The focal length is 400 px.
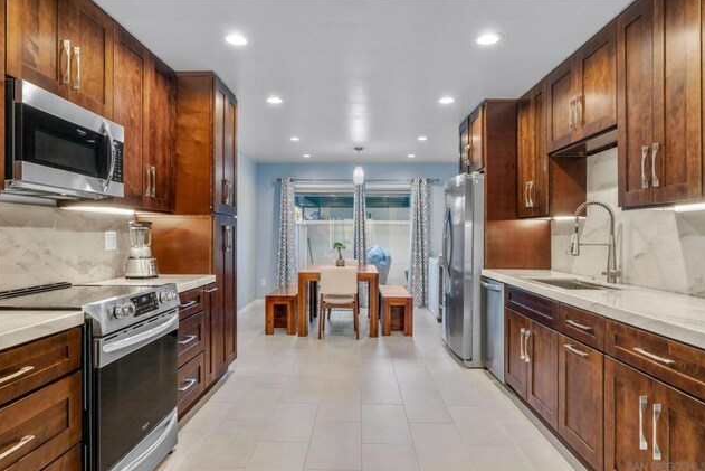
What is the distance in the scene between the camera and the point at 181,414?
102 inches

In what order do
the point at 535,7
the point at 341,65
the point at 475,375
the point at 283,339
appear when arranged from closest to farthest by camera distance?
the point at 535,7 < the point at 341,65 < the point at 475,375 < the point at 283,339

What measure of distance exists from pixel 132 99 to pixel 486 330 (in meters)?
3.28

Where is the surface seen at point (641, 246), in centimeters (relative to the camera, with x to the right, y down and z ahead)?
(182, 7, 253)

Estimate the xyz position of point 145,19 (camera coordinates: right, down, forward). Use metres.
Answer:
(-1.19, -1.24, 2.33)

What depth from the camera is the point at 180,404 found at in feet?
8.27

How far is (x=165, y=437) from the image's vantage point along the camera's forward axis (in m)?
2.16

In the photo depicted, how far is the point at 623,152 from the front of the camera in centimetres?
221

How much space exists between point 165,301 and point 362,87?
7.55 ft

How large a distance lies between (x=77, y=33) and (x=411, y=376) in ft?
10.8

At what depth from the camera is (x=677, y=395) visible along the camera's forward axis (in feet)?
4.59

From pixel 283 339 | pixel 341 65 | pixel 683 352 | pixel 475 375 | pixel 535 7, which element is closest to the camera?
pixel 683 352

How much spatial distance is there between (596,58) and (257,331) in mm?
4411

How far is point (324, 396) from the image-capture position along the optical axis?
3051 mm

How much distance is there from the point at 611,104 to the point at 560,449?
2001 mm

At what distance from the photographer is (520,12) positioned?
223 centimetres

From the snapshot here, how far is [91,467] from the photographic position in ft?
5.22

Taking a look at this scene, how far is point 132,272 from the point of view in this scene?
8.84 ft

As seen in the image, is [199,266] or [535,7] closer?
[535,7]

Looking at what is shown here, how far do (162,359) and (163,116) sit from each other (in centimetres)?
170

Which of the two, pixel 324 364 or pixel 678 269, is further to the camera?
pixel 324 364

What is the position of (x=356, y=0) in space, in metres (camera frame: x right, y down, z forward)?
(0.02, -1.25, 2.14)

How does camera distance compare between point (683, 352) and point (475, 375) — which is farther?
point (475, 375)
